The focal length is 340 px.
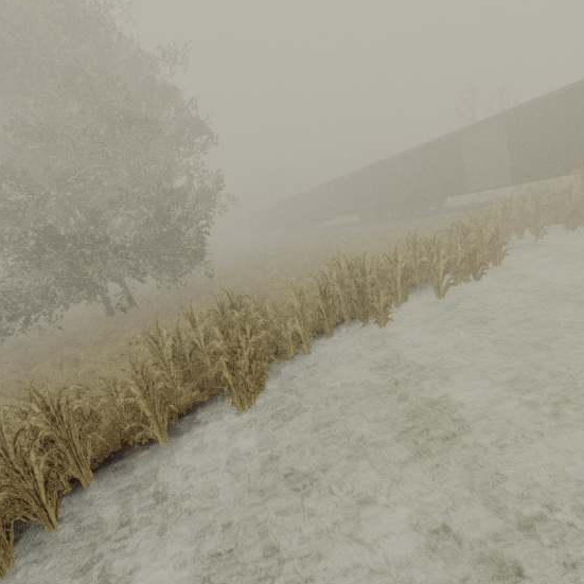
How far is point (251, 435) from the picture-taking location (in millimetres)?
6218

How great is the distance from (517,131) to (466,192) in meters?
4.09

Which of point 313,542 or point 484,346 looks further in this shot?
point 484,346

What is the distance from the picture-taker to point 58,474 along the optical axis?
18.5 feet

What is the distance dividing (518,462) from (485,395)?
153 cm

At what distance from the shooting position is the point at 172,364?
7.84 meters

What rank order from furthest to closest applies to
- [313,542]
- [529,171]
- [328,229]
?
[328,229] → [529,171] → [313,542]

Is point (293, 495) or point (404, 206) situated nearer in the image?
point (293, 495)

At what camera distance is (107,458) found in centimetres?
635

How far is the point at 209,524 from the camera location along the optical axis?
461 centimetres

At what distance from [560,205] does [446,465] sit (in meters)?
15.3

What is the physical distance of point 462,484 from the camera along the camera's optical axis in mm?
4438

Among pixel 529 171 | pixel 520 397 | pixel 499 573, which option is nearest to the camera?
pixel 499 573

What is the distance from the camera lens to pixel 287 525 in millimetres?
4385

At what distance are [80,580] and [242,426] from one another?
307 cm

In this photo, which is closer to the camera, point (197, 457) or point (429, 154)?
point (197, 457)

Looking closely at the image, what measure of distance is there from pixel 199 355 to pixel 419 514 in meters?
6.24

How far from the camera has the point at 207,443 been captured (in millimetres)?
6226

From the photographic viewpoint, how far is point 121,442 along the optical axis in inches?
265

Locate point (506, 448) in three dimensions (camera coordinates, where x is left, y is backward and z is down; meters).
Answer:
(-3.02, -4.84, 2.22)

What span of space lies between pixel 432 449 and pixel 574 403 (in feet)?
7.87

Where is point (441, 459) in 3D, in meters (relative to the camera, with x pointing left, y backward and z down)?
(-2.14, -4.89, 2.40)
